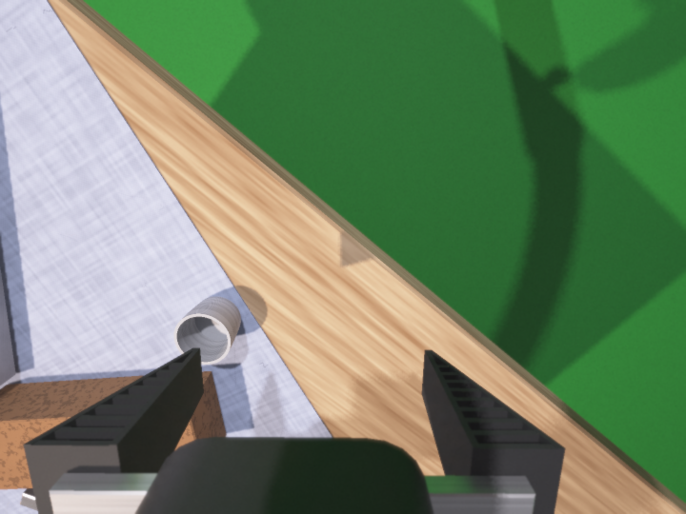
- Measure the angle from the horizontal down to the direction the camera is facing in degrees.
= 71
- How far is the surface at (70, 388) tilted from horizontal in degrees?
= 90
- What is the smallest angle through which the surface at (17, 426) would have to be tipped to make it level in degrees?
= 1
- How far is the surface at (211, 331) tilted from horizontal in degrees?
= 0
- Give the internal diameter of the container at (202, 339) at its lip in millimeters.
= 27
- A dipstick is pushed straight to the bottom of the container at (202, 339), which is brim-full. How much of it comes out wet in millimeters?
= 21
